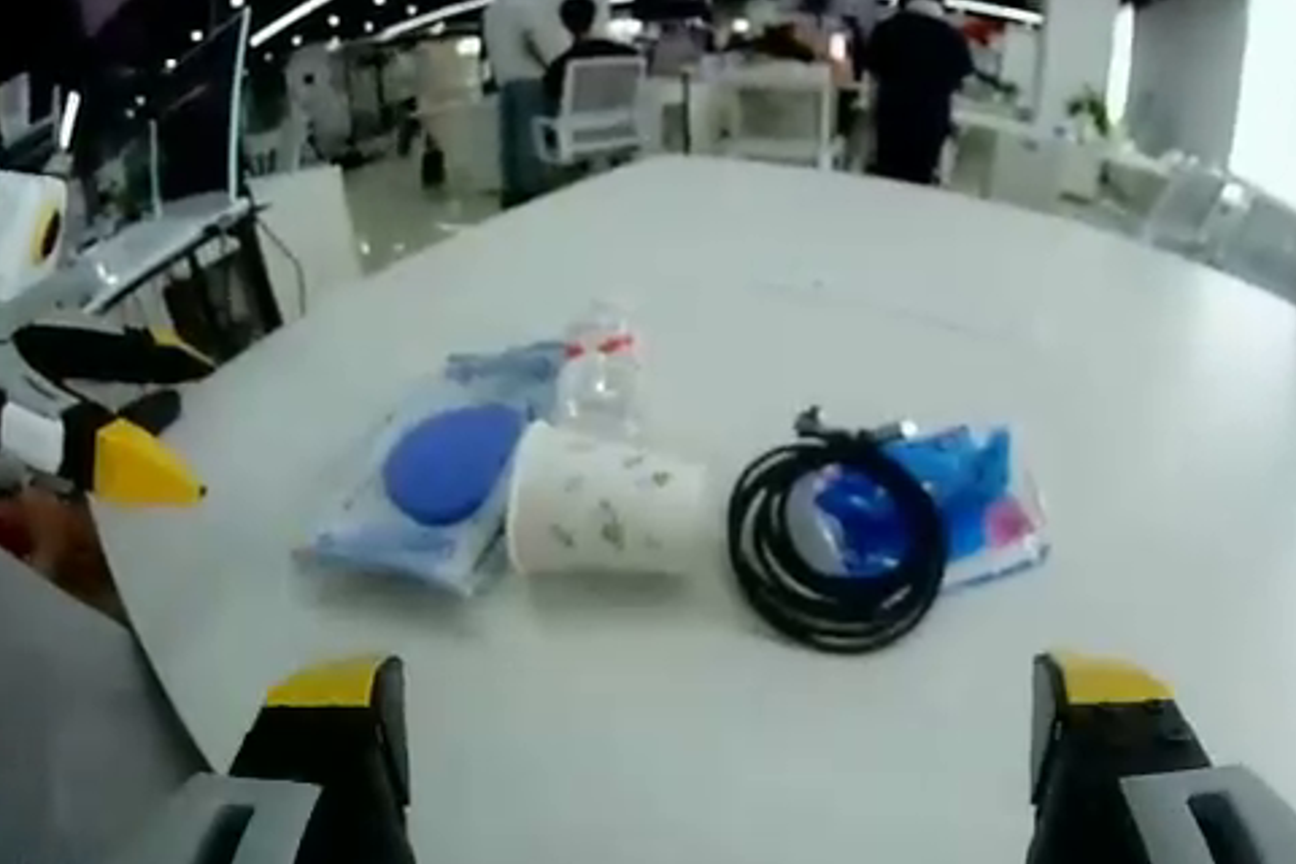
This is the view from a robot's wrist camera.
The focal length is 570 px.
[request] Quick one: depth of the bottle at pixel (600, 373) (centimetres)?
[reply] Somewhere near 31.8 cm.
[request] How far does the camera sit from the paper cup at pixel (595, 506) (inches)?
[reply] I'd say 9.0 in.
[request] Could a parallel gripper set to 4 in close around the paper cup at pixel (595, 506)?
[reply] yes
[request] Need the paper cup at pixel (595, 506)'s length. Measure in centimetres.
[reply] About 8.1 cm.
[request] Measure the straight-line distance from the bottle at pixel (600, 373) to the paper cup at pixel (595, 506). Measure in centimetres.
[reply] Somewhere around 10.9 cm.
